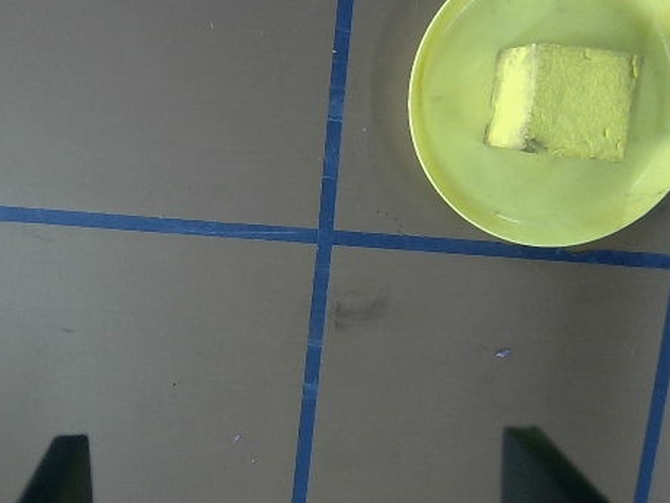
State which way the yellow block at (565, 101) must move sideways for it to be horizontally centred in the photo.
left
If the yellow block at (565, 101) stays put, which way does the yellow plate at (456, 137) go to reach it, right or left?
right
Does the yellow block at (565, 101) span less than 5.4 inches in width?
yes
